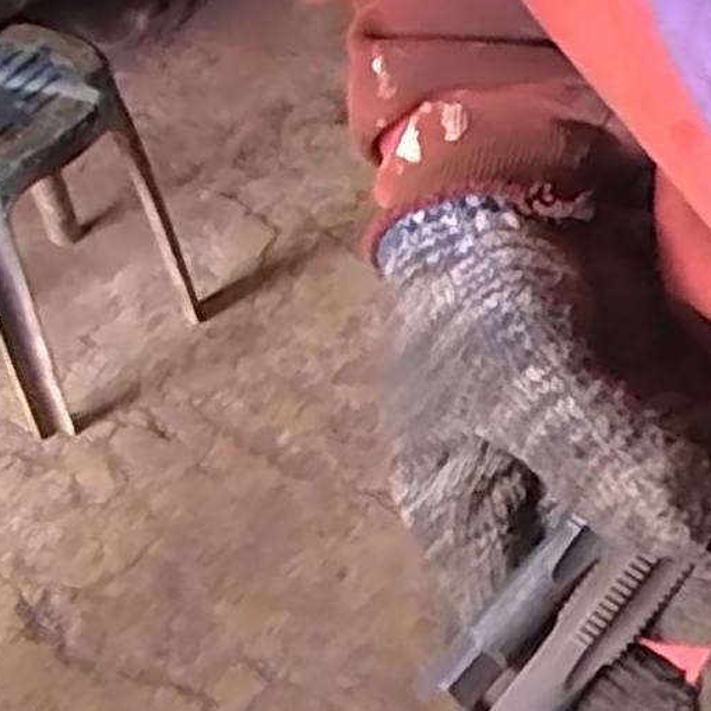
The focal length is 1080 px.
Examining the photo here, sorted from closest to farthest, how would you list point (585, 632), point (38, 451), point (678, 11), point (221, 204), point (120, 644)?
1. point (678, 11)
2. point (585, 632)
3. point (120, 644)
4. point (38, 451)
5. point (221, 204)

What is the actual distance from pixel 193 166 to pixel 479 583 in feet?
5.177

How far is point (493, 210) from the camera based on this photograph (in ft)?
1.040

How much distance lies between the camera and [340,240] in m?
1.674

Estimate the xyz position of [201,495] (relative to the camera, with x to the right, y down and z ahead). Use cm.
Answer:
(-19.6, 17.8, 136.4)

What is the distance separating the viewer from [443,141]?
34.0cm

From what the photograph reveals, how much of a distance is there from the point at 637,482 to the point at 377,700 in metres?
0.980

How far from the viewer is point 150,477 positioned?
137.4 centimetres

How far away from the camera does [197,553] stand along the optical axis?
4.290ft

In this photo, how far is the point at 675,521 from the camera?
0.258 meters

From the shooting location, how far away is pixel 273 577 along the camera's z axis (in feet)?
4.207

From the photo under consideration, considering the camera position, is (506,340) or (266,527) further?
(266,527)

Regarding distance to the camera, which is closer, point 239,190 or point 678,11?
point 678,11

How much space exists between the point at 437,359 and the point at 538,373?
0.032m

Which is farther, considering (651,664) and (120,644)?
(120,644)

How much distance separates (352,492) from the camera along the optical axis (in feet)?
4.477

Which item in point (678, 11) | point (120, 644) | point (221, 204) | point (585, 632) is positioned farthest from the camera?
point (221, 204)

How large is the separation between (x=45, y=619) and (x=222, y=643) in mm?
207

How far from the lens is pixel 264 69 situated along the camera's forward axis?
6.490 ft

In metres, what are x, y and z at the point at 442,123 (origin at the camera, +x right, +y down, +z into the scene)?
(0.027, -0.073, 0.340)

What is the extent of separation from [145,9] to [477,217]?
5.918 ft

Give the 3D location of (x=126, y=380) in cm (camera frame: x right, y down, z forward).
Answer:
(-32.0, 3.5, 148.8)

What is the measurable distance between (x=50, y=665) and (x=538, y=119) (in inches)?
40.71
